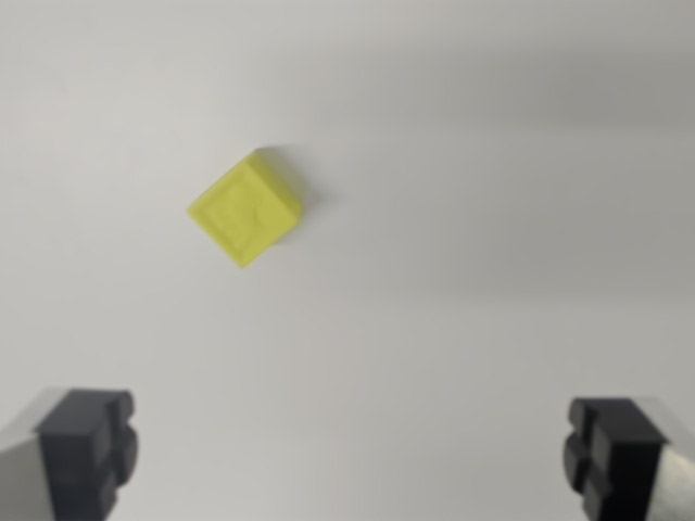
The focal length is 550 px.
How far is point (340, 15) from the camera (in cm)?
37.7
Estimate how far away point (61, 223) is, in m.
0.413
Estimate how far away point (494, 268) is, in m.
0.440
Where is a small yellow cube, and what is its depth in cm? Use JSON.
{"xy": [245, 207], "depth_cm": 36.9}
